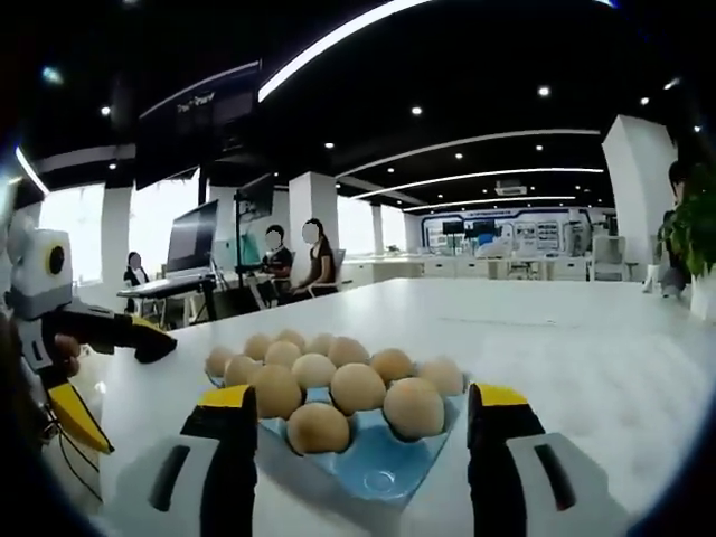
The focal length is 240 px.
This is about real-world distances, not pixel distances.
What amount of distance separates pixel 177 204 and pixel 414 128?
174.13 inches

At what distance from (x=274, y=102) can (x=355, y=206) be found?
3.744 meters

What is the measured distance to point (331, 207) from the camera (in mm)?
4983

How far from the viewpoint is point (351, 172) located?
5.108 m

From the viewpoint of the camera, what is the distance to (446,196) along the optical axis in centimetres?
587.2

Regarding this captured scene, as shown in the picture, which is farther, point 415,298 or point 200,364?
point 415,298

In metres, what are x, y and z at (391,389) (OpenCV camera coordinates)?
(0.020, 0.077, 0.148)

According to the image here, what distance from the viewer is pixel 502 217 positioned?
5.501 metres

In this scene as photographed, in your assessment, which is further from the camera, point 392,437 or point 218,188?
point 218,188

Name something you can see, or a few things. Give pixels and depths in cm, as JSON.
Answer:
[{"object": "egg tray", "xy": [369, 454], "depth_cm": 11.4}, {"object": "eggs", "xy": [413, 406], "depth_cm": 13.4}]

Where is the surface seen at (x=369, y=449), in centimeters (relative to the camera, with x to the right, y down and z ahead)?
(0.5, 10.6, 11.8)

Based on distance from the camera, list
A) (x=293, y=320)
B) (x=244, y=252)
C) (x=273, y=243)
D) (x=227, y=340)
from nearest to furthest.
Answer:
(x=227, y=340) < (x=293, y=320) < (x=244, y=252) < (x=273, y=243)

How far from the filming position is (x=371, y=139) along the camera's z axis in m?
3.544

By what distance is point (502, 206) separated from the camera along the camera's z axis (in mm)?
5431

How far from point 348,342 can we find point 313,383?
0.063 meters

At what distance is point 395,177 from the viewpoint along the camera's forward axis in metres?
5.495

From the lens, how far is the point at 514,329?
0.354 meters

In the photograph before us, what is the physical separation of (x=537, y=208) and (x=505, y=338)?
265.06 inches
